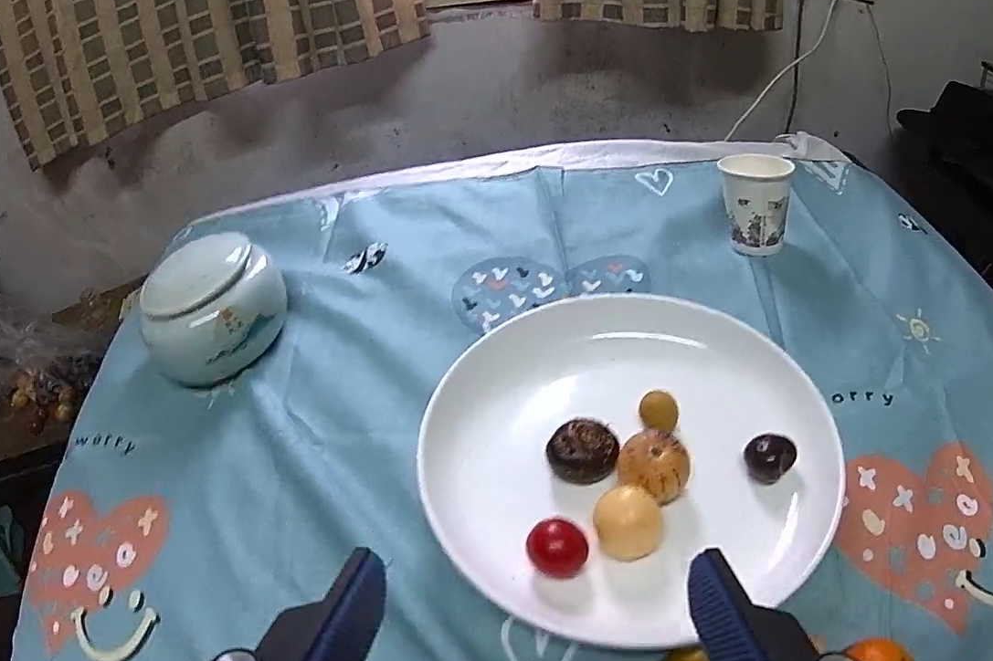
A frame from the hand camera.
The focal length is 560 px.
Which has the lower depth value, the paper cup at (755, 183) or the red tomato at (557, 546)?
It's the red tomato.
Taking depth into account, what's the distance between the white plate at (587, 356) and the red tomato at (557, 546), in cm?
Around 15.9 centimeters.
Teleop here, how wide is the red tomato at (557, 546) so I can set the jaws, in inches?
It measures about 1.3 inches.
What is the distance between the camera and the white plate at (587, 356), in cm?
Approximately 39.6 centimeters.
